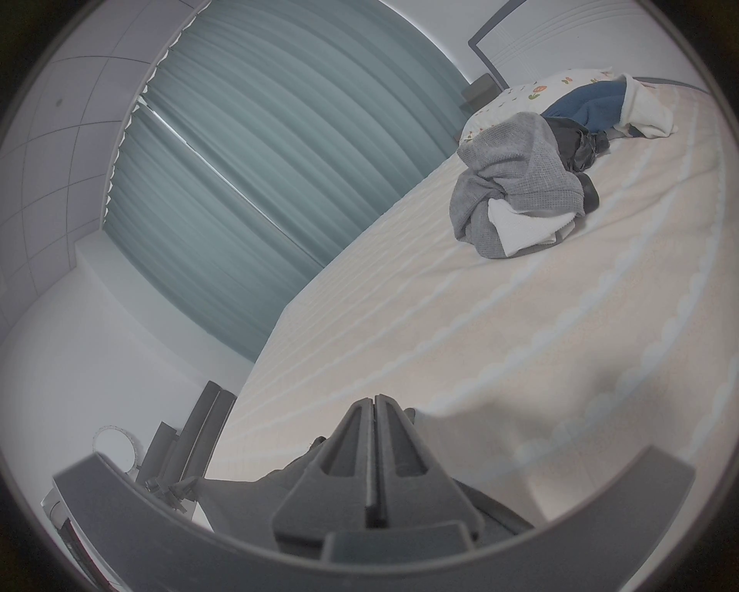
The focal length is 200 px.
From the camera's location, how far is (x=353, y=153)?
1132 mm

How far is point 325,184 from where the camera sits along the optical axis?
1.231 meters

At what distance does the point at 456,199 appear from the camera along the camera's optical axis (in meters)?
0.307

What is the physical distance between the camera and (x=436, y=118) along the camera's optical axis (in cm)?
102.2

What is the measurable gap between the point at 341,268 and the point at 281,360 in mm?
470

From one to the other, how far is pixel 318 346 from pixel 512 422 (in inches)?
17.66

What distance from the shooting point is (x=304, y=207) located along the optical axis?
1.310 m

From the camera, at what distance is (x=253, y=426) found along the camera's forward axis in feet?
1.513

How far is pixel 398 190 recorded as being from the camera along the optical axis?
126.0cm

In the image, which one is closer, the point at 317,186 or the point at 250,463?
the point at 250,463

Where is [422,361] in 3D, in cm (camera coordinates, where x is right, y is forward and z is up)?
(6.4, 22.9, -7.9)

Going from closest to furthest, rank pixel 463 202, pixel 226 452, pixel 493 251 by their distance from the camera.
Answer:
pixel 493 251 < pixel 463 202 < pixel 226 452

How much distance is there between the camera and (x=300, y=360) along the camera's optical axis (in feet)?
1.714

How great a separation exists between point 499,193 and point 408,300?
223 mm

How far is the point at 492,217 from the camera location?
23.8 centimetres

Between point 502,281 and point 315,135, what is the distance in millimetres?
1421

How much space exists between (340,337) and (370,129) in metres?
1.319

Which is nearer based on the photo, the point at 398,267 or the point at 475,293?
the point at 475,293

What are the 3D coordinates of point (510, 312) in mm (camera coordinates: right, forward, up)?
(147, 179, -18)

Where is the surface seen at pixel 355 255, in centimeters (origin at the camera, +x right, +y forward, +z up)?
(-5.8, 85.7, 17.5)

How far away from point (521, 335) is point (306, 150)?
58.45 inches

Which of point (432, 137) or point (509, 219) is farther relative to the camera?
point (432, 137)

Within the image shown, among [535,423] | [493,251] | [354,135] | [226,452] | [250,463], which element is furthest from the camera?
[354,135]
